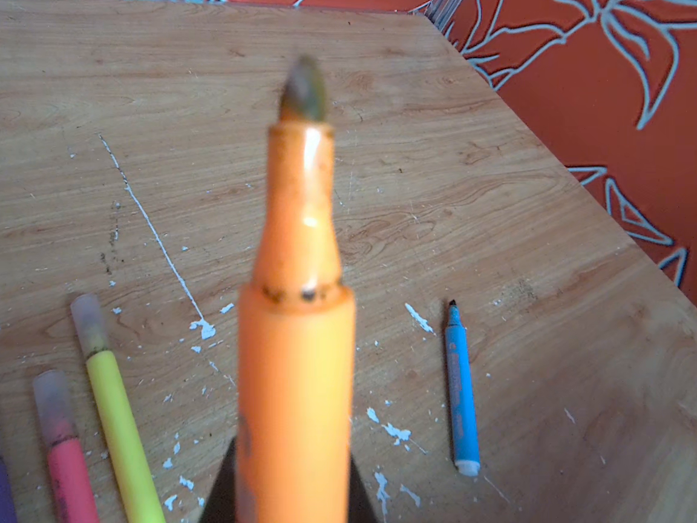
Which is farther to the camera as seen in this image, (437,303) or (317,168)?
(437,303)

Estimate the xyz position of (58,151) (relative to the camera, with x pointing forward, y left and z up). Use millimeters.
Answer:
(272, 220, 78)

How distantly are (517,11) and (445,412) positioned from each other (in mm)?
622

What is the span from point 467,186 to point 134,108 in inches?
14.04

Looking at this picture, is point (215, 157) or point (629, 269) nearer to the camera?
point (215, 157)

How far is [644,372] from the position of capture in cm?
44.7

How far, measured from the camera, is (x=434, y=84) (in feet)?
1.889

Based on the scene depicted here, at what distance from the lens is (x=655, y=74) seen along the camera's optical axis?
58.5cm

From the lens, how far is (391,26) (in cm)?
61.7

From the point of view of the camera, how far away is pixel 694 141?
22.87 inches

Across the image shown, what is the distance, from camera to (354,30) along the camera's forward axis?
562 mm

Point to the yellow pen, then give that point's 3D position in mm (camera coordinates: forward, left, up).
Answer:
(121,440), at (203, 118, -87)

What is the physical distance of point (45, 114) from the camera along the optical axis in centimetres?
28.1

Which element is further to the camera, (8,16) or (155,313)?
(8,16)

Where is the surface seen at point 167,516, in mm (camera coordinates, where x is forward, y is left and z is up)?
(209, 95, -123)

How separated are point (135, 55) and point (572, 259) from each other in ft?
1.643

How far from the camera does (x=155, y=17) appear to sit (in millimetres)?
395

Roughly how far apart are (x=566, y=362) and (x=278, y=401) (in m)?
0.410
